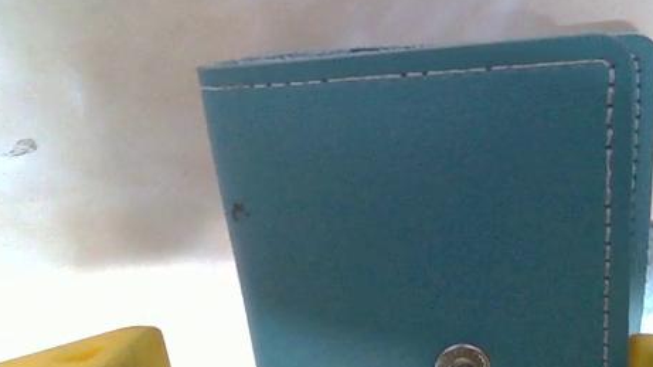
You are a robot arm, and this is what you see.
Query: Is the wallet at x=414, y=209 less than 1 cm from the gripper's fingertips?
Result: nope
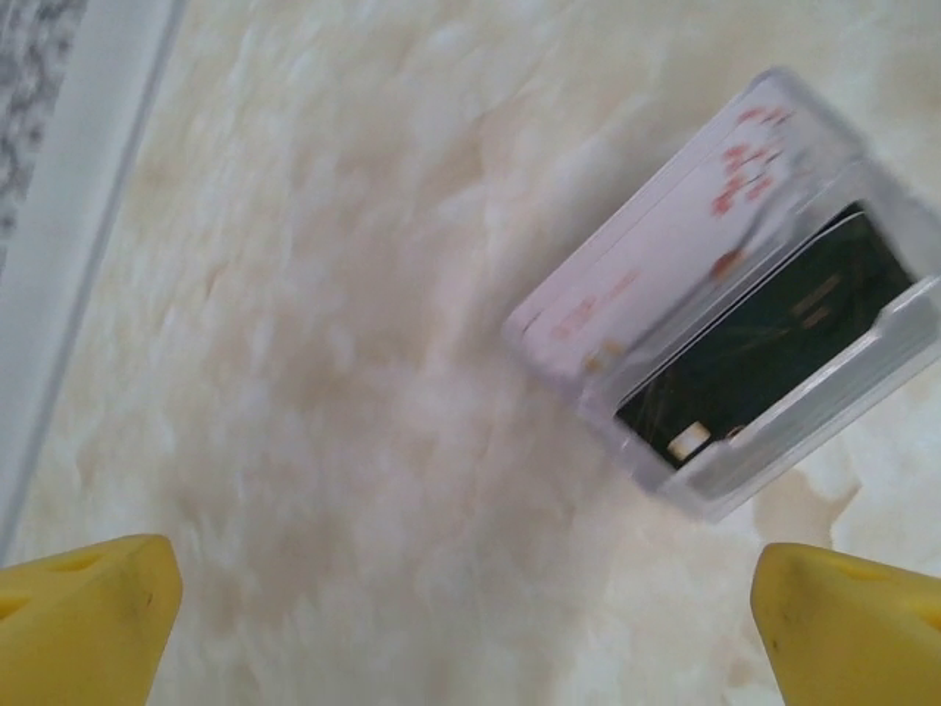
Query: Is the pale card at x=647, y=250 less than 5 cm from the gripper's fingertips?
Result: nope
